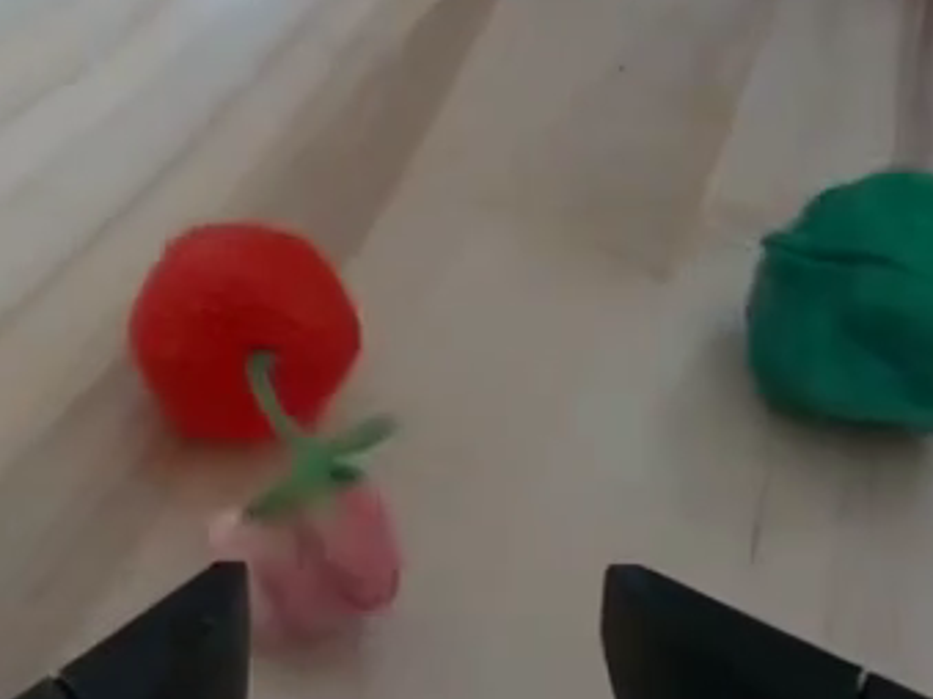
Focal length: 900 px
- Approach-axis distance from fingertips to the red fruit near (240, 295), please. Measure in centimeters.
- about 4.9cm
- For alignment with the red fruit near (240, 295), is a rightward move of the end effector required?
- no
